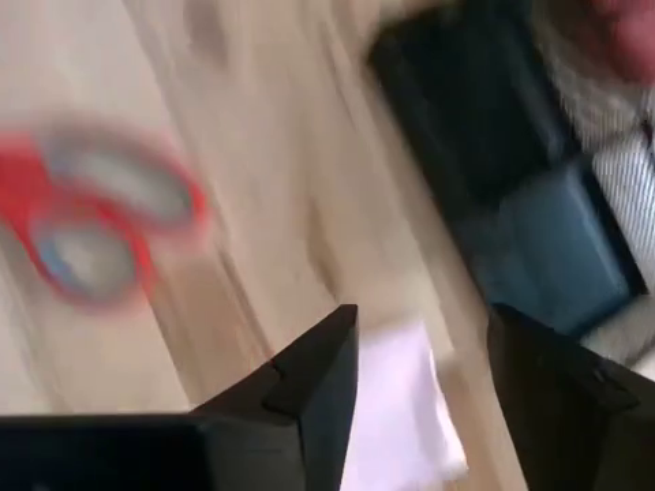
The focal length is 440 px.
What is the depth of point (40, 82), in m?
0.181
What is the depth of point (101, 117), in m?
0.188
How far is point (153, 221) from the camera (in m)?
0.193
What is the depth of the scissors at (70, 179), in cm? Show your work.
Physical span: about 5.8 cm
Edges: (17, 237), (115, 131)
Span in pixels = sqrt((115 - 17)^2 + (237 - 131)^2) = 144 px
Depth = focal length * physical span / span in pixels = 440 * 5.8 / 144 = 17.7 cm
